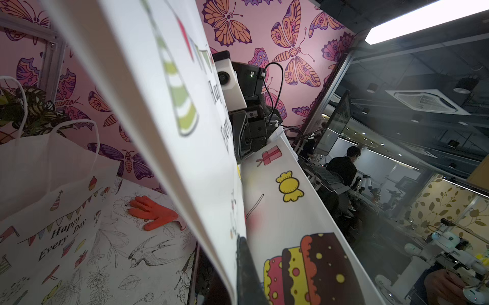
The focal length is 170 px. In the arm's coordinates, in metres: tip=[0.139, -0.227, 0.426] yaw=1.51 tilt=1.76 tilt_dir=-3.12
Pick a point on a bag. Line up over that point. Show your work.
Bag: at (51, 254)
Spot straight below the gripper: below the image
Offset right in the image ~ -0.214 m
Offset up in the image ~ 0.152 m
Image right, in the arm's axes = (cos(yaw), sin(yaw)) = (cos(1.51), sin(1.51)) = (0.061, 0.998)
Image up, in the arm's axes = (-sin(yaw), cos(yaw)) = (-0.998, 0.061)
Move = offset right * image right + offset up * image up = -0.214 * (0.061, 0.998) + 0.152 * (-0.998, 0.061) = (-0.165, -0.204) m
Target = tip + move = (0.139, -0.227) + (-0.165, -0.204) = (-0.026, -0.431) m
Distance to move = sqrt((-0.165)**2 + (-0.204)**2) = 0.262 m
Already lined up (within 0.02 m)? 0.262 >= 0.02, so no
